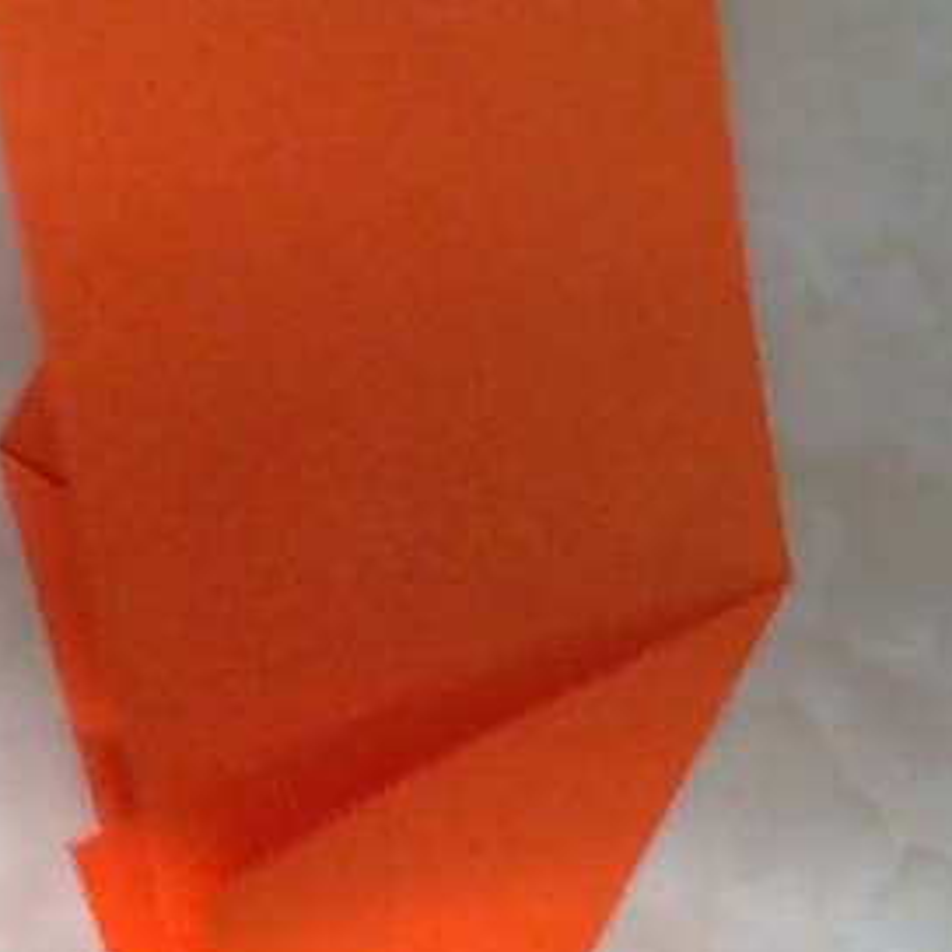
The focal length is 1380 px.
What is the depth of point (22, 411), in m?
0.167
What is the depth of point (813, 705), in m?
0.192
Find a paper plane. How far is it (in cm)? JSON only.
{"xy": [376, 446], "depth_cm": 15.7}
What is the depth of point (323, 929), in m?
0.153
